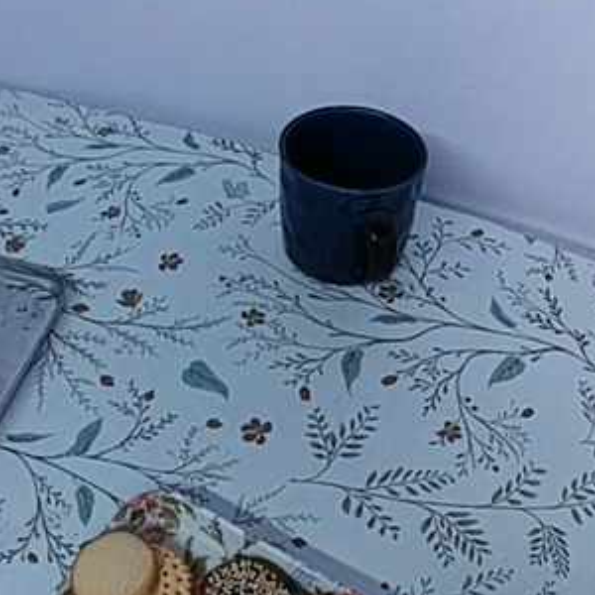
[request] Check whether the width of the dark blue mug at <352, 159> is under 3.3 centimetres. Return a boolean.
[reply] False
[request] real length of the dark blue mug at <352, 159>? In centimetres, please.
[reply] 11.4 centimetres
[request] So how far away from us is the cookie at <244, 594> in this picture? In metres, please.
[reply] 0.287 metres
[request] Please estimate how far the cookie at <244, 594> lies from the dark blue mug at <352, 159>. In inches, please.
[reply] 11.1 inches
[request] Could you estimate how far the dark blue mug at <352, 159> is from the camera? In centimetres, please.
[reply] 43.7 centimetres
